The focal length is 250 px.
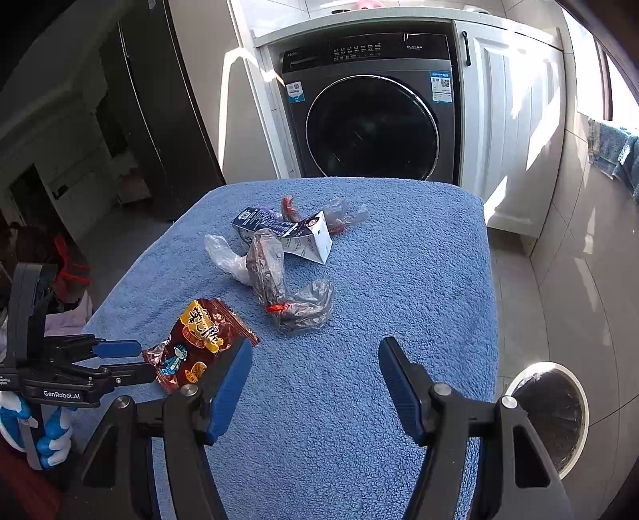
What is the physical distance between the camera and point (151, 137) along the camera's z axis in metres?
1.089

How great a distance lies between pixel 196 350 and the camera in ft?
0.676

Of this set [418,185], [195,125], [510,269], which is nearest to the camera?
[418,185]

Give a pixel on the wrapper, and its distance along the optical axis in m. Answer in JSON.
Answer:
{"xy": [200, 340], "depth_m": 0.209}

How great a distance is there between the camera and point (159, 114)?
93.3cm

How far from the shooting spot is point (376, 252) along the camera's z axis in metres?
0.282

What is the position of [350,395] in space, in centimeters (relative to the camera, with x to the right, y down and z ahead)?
(2.8, 9.1, 17.6)

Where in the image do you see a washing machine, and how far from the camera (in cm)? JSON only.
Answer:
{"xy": [372, 120], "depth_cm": 67.5}

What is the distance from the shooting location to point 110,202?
111.03 inches

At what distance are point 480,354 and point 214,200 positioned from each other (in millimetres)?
568

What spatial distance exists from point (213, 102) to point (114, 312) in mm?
911

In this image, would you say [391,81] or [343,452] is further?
[391,81]

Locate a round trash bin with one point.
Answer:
(559,416)

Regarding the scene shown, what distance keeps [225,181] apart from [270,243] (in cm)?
102.8

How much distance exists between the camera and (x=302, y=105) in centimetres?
73.7

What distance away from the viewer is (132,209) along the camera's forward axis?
2528mm

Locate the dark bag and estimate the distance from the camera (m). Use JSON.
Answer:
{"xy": [267, 270], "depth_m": 0.227}

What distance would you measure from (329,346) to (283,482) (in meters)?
0.124

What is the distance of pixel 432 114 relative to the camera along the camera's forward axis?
0.582m

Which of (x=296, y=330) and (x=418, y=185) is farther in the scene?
(x=418, y=185)

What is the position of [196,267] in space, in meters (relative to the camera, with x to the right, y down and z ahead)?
(-0.180, -0.018, 0.342)
